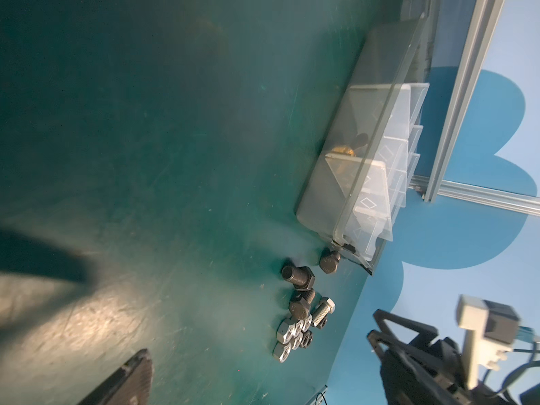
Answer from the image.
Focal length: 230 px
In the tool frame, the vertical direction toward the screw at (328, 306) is down.
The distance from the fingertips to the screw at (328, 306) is 30 cm.
